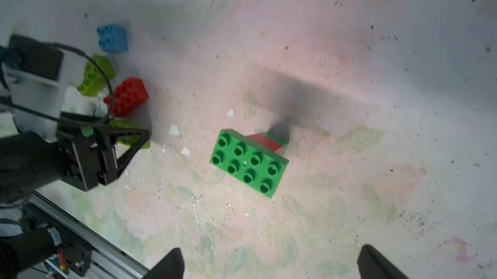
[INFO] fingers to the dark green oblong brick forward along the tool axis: 7.6 cm
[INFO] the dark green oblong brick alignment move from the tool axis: left: 1.7 cm, up: 0.3 cm
